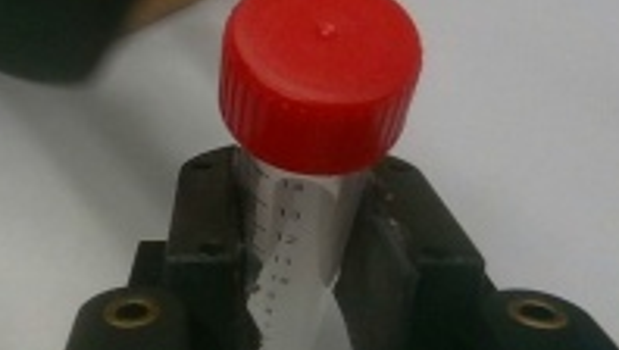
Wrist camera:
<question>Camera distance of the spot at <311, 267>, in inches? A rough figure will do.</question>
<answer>about 4 inches</answer>
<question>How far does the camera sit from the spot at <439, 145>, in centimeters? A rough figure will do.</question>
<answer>about 27 centimeters</answer>
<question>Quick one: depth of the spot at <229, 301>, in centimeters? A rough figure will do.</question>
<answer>about 8 centimeters</answer>
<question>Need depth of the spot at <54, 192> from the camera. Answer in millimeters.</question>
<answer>about 238 millimeters</answer>
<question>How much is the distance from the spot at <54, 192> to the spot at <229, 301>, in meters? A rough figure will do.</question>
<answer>about 0.18 meters</answer>
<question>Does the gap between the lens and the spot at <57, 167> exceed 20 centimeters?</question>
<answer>yes</answer>
